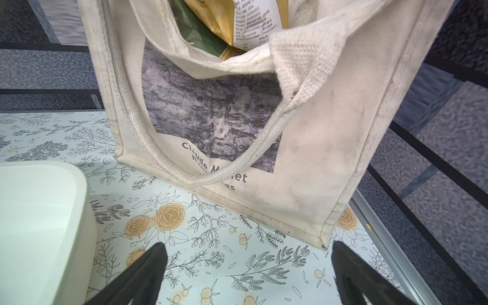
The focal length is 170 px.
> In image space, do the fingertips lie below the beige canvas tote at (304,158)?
Yes.
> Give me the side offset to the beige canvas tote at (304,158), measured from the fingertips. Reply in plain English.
For the fingers to line up with the beige canvas tote at (304,158), the hand should shift 2.5 inches right.
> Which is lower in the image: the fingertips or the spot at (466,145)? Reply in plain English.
In the image, the fingertips appear lower than the spot at (466,145).
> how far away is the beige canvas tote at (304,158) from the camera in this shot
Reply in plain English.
The image puts the beige canvas tote at (304,158) at a depth of 7.7 inches.
